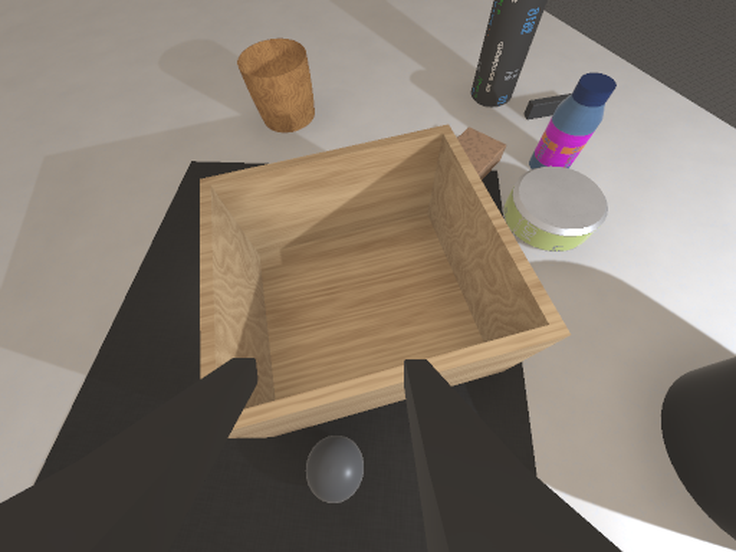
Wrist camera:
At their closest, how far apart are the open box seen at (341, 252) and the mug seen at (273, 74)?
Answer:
approx. 172 mm
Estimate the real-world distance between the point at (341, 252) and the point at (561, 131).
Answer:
approx. 246 mm
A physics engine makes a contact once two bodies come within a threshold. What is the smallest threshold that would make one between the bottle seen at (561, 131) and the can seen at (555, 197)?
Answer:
approx. 18 mm
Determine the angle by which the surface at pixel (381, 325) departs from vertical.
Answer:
approx. 90 deg
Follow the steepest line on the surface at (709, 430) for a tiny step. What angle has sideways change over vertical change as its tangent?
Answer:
approx. 3 deg
